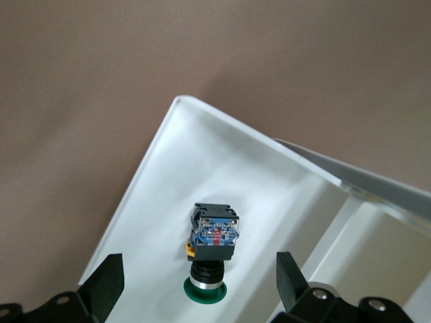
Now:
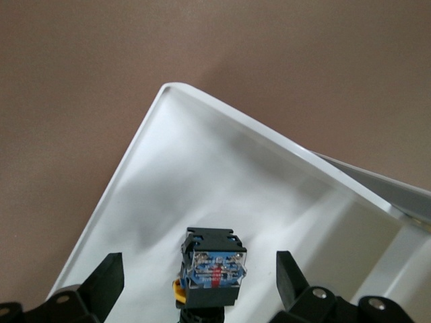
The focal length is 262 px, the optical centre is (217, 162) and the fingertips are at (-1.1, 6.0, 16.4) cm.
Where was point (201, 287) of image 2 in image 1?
[206, 245]
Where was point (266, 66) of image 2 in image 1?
[258, 75]
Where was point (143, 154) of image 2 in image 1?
[160, 151]
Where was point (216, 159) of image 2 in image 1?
[216, 151]
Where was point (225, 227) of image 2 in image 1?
[224, 203]
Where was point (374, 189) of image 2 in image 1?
[329, 170]
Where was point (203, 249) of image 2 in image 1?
[207, 216]
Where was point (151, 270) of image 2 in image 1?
[168, 235]
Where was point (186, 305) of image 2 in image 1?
[195, 258]
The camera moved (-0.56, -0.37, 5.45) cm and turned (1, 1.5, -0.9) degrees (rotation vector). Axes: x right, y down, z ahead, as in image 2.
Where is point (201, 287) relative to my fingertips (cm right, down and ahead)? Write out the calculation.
Match in image 1: (206, 245)
Lens distortion: small
Without the rotation = (206, 245) rotated by (-1, -1.5, 0.9) degrees = (198, 250)
Shift in y = 250 - 287 = -37 px
Pixels from centre = 250 - 162 = 88 px
Depth = (focal length * move down - pixels from centre * move ahead) / shift = (262 * (-0.37) - 88 * 5.45) / (-37) = (-96.94 - 479.6) / (-37) = -576.54 / (-37) = 15.6 cm
Right of the camera = (x - centre x) * depth / focal length = (201 - 217) * 15.6 / 262 = -1.0 cm
Down from the camera = (y - centre y) * depth / focal length = (287 - 162) * 15.6 / 262 = 7.4 cm
From the fingertips = (right, down, depth) - fingertips = (-1.0, 7.4, 15.6) - (-1.1, 6.0, 16.4) = (0.1, 1.4, -0.8) cm
Between the fingers? maybe
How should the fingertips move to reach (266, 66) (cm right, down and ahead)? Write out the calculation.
Match in image 1: (258, 75)
Lens distortion: small
Without the rotation = (258, 75) rotated by (-1, -1.5, 0.9) degrees = (252, 81)
Shift in y = 81 - 66 = 15 px
Pixels from centre = 81 - 162 = -81 px
Depth = (focal length * move down - pixels from centre * move ahead) / shift = (262 * (-0.37) - (-81) * 5.45) / 15 = (-96.94 - (-441.45)) / 15 = 344.51 / 15 = 23.0 cm
Right of the camera = (x - centre x) * depth / focal length = (266 - 217) * 23.0 / 262 = 4.3 cm
Down from the camera = (y - centre y) * depth / focal length = (66 - 162) * 23.0 / 262 = -8.4 cm
From the fingertips = (right, down, depth) - fingertips = (4.3, -8.4, 23.0) - (-1.1, 6.0, 16.4) = (5.4, -14.4, 6.6) cm
Between the fingers? no
